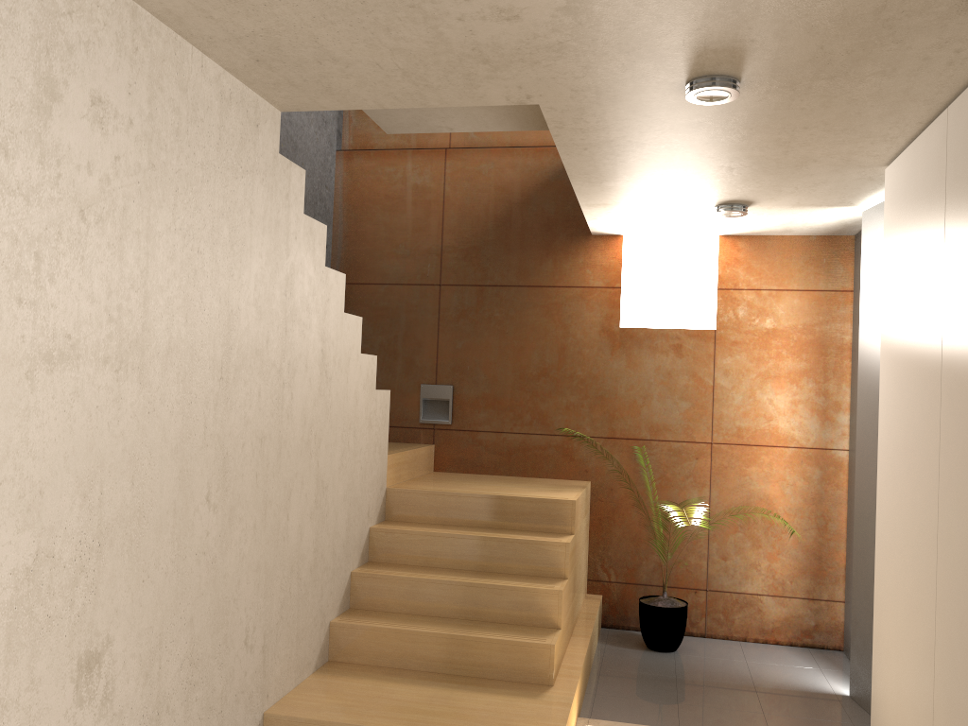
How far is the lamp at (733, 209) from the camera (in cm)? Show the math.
Endpoints: (716, 209), (748, 209)
Physical size ≈ 17.2 cm
Size in the image = 748 - 716 = 32 px
Focal length ≈ 840 px
Distance from the camera = focal length · physical size / size in the image = 840 · 17.2 / 32 = 451.5 cm
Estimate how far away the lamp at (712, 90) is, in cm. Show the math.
Endpoints: (684, 90), (739, 90)
Physical size ≈ 17.9 cm
Size in the image = 739 - 684 = 55 px
Distance from the camera = focal length · physical size / size in the image = 840 · 17.9 / 55 = 273.4 cm
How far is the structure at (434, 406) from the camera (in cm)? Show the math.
Endpoints: (436, 384), (436, 423)
Physical size ≈ 26.4 cm
Size in the image = 423 - 384 = 39 px
Distance from the camera = focal length · physical size / size in the image = 840 · 26.4 / 39 = 568.6 cm
